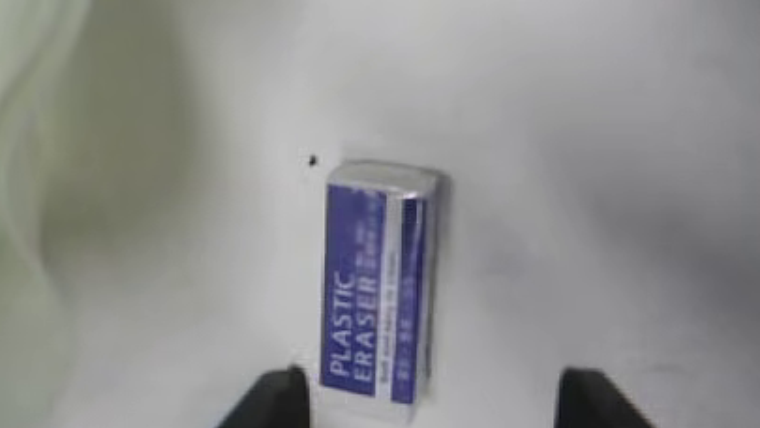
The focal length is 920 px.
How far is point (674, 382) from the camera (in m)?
0.18
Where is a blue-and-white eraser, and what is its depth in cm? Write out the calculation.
Pixel: (380, 233)
Endpoints: (370, 412), (385, 164)
Apparent size = √((385 − 370)² + (412 − 164)²) = 248 px
Physical size ≈ 5.2 cm
Distance from the camera = focal length × physical size / apparent size = 920 × 5.2 / 248 = 19.3 cm
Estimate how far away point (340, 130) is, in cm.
18.8
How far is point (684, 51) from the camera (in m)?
0.17
